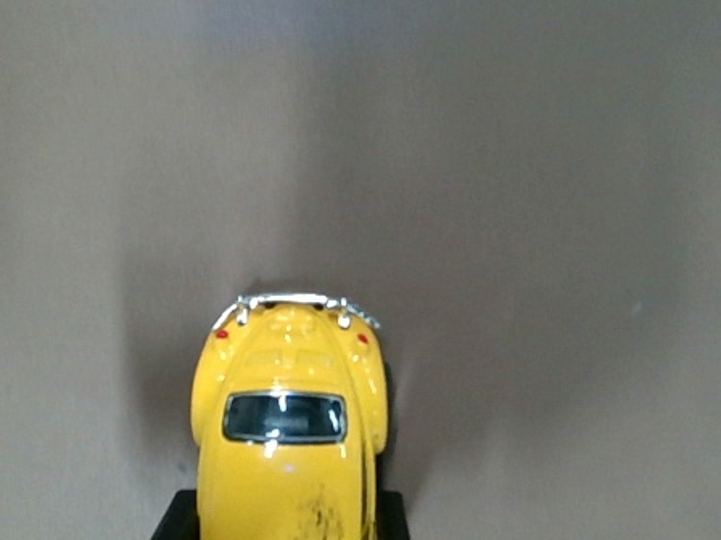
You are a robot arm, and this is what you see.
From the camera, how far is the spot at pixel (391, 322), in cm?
roughly 16.0 centimetres

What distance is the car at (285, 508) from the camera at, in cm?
roughly 12.8 centimetres

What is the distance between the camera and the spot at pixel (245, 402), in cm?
roughly 13.1 centimetres

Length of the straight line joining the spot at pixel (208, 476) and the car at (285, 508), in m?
roughly 0.018 metres

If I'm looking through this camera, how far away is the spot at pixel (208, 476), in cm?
roughly 13.1 centimetres

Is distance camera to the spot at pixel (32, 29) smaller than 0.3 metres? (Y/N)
Y

